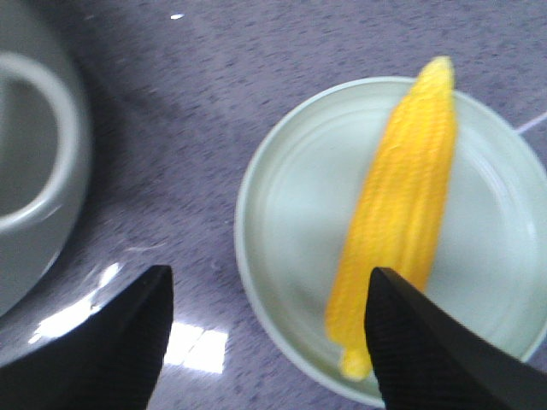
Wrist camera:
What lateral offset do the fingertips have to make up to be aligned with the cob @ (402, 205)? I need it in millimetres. Roughly 71 mm right.
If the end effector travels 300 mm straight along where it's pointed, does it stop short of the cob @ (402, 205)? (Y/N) N.
